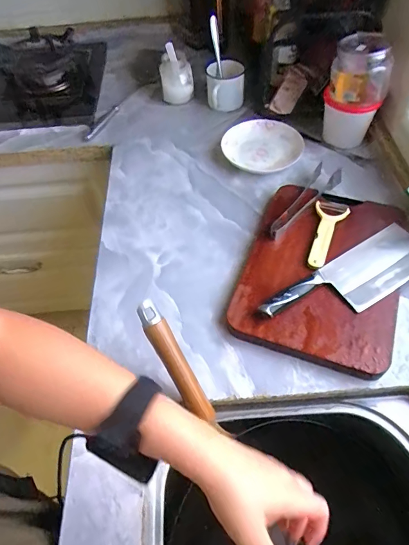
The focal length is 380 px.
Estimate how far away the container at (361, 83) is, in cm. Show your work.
Edge pixels: (373, 32), (339, 149)
Real span ≈ 24.7 cm
Apparent span = √((373 - 339)² + (149 - 32)²) = 122 px
Depth = focal length · real span / apparent span = 380 · 24.7 / 122 = 76.9 cm
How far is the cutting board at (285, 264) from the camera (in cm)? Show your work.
Edge pixels: (373, 202), (320, 365)
Real span ≈ 28.7 cm
Apparent span = √((373 - 320)² + (365 - 202)²) = 171 px
Depth = focal length · real span / apparent span = 380 · 28.7 / 171 = 63.8 cm
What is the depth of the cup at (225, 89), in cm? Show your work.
Edge pixels: (225, 59), (225, 112)
Real span ≈ 13.1 cm
Apparent span = 112 - 59 = 53 px
Depth = focal length · real span / apparent span = 380 · 13.1 / 53 = 93.9 cm
